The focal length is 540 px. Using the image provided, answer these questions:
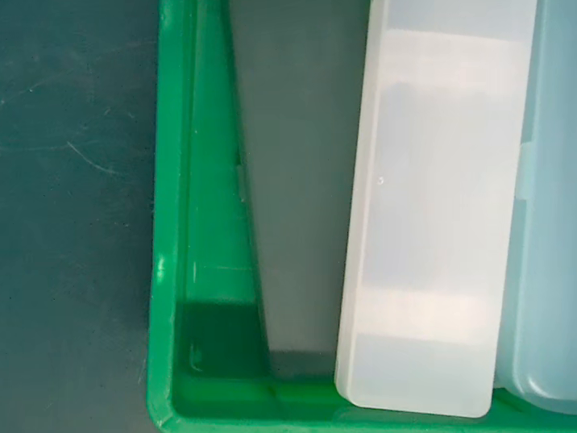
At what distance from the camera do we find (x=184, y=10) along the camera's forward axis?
23.5 cm

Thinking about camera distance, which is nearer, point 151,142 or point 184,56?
point 184,56

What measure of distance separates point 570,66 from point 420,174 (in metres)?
0.088

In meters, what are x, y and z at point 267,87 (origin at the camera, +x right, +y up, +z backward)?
(-0.012, 0.058, -0.275)

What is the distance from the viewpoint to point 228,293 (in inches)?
11.52

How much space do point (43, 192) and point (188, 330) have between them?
4.11 inches

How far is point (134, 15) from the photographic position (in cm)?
28.8

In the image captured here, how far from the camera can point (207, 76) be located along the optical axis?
0.293 m

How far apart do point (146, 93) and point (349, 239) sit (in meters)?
0.130

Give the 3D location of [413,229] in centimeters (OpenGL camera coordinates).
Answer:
(5.5, -0.7, -25.9)

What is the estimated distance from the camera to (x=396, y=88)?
0.261 m

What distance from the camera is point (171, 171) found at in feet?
0.762

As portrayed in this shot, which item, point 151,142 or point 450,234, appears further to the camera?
point 151,142

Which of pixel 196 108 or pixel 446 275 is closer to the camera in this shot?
pixel 446 275

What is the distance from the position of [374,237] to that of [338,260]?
0.029m

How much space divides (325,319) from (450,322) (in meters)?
0.059

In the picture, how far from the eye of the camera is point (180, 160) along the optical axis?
0.233m

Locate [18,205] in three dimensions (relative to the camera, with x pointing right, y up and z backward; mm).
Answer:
(-145, 5, -275)

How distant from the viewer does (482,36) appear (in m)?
0.264

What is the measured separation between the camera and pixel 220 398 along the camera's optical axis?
10.19 inches

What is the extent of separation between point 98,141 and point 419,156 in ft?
0.534
